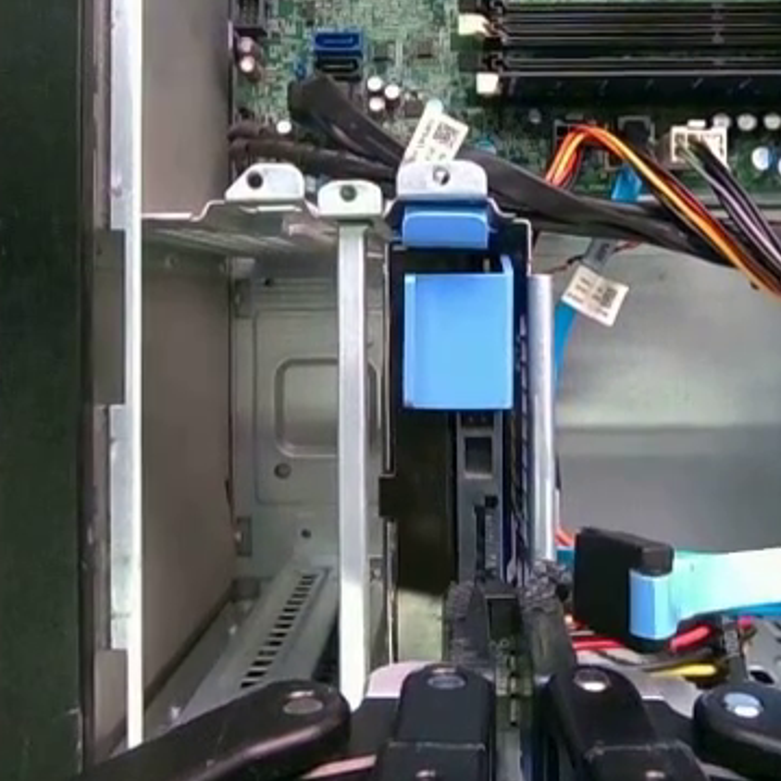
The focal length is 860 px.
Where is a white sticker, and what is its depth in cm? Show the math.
Location: (592, 294)
Endpoints: (568, 283), (621, 308)
Size in the image = √((621 − 568)² + (308 − 283)²) = 59 px
Actual size ≈ 1.8 cm
Depth = focal length × actual size ÷ size in the image = 860 × 1.8 ÷ 59 = 26.2 cm
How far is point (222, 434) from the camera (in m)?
0.303
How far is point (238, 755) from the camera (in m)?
0.096
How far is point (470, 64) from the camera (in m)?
0.298
